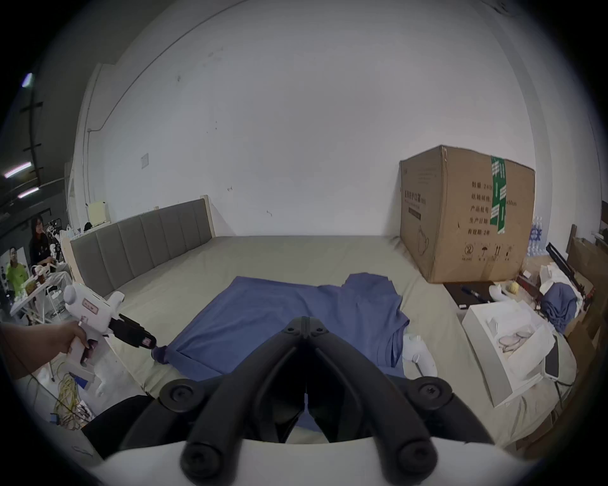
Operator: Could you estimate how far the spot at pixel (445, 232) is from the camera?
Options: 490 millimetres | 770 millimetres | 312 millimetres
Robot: 490 millimetres
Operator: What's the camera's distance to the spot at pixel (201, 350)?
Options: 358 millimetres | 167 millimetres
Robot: 358 millimetres
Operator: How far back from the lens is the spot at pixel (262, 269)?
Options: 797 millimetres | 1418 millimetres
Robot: 797 millimetres
